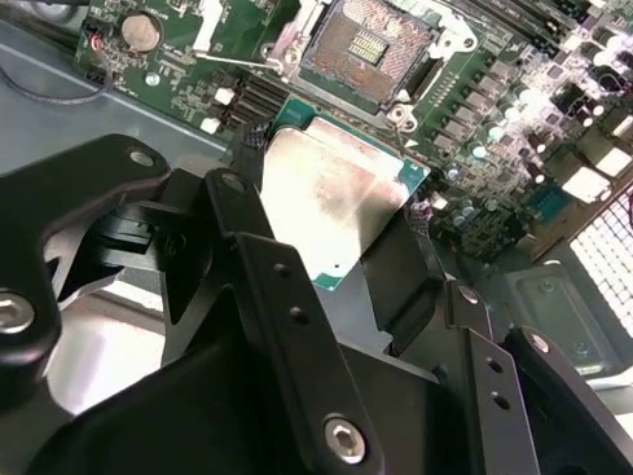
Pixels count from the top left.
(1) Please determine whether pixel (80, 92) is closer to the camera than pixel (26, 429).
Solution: No
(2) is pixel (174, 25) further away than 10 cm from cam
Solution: Yes
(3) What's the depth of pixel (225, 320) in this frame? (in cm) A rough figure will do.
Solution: 9 cm
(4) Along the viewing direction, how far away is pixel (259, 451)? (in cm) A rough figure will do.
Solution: 7 cm
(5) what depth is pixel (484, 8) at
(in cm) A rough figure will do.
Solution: 27 cm
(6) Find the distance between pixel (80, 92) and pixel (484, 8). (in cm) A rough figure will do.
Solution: 22 cm
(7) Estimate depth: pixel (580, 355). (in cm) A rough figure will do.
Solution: 26 cm
